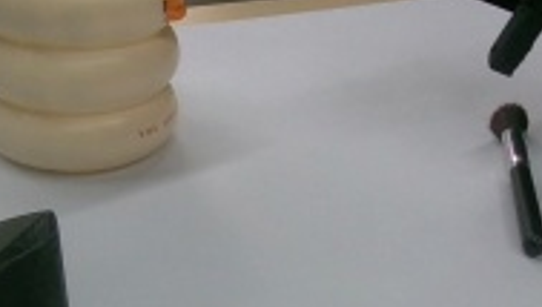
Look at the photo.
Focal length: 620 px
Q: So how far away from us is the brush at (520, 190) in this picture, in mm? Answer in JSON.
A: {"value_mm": 328}
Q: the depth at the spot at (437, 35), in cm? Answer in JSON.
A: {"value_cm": 57.3}
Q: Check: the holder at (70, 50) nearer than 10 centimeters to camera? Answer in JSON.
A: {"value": false}
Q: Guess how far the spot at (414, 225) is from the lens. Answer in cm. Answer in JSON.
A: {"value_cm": 30.6}
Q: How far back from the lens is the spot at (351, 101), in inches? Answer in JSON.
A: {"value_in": 16.8}
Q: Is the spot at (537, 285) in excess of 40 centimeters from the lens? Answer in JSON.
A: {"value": false}
